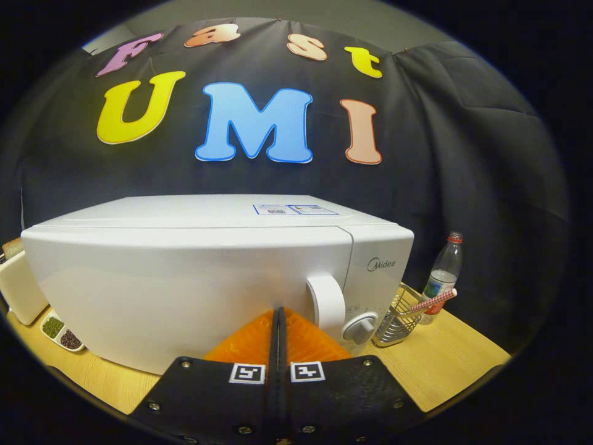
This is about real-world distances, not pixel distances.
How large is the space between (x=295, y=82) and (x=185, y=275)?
734 mm

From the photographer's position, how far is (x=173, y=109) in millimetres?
428

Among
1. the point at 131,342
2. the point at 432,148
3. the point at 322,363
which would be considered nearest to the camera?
the point at 322,363

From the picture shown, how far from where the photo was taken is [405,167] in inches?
26.71

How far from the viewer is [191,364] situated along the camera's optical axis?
0.05 m

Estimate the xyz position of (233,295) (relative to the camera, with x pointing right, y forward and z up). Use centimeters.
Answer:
(-3.8, 11.2, -5.1)

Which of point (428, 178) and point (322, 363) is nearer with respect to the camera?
point (322, 363)

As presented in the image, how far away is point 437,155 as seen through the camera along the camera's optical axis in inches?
23.92

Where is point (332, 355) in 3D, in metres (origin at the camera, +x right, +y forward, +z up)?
(0.020, 0.077, -0.074)

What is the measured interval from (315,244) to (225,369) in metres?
0.09

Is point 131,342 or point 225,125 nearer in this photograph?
point 131,342

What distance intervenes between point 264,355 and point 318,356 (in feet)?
0.09

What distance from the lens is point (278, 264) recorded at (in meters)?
0.12

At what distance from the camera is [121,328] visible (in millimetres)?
92

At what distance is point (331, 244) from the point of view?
0.12m

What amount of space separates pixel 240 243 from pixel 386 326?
0.28 metres

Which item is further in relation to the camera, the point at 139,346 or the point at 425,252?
the point at 425,252

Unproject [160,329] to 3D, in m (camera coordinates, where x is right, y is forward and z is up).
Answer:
(-0.097, 0.102, -0.090)

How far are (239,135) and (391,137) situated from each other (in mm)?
562

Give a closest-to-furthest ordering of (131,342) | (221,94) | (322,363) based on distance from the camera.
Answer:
(322,363) → (131,342) → (221,94)

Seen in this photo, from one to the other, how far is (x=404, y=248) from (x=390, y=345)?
243mm

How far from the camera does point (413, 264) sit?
71.5 centimetres

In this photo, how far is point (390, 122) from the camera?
65.4 cm
